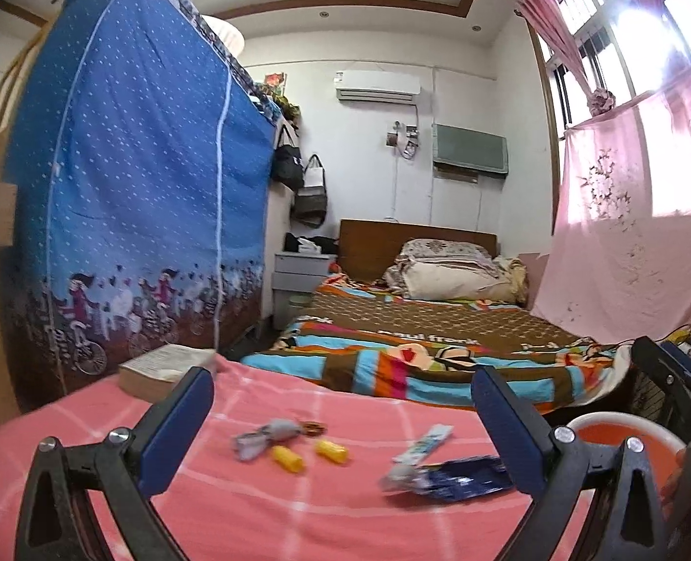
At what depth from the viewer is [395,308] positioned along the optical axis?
1651 mm

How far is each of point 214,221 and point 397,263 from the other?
1.414m

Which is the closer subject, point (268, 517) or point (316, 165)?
point (268, 517)

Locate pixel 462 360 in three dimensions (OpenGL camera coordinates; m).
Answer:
(0.357, -0.240, -0.844)

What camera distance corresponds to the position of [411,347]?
3.090ft

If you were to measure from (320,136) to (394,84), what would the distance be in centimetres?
86.8

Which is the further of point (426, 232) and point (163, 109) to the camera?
point (426, 232)

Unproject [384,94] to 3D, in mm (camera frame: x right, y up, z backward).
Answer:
(371, 1735, -2410)

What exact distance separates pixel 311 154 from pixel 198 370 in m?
2.819

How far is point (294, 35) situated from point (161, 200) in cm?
303.3

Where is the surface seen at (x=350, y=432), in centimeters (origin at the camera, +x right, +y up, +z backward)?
(0.6, -16.4, -29.5)

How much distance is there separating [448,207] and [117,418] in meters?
2.753

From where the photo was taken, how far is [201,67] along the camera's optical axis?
2.841ft

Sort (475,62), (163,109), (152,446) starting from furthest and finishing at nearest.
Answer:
(475,62) > (163,109) > (152,446)

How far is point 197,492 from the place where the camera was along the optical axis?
169 mm

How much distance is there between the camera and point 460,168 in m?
2.525

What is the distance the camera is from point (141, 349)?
745 millimetres

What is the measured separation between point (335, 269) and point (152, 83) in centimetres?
185.8

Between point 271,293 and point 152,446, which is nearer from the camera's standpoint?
point 152,446

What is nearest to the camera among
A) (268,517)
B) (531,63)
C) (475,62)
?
(268,517)

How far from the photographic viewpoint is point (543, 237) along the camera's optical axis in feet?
5.846

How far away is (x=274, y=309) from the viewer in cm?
224.0

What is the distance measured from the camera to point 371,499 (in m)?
0.192
